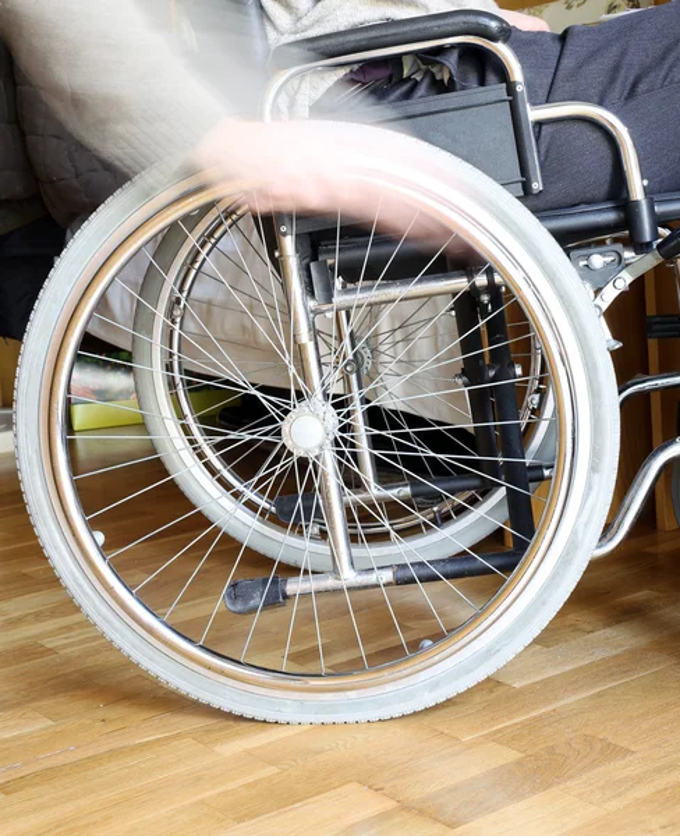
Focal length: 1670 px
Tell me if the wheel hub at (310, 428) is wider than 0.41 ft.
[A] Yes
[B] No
[B] No
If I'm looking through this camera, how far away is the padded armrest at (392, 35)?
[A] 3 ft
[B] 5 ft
[B] 5 ft
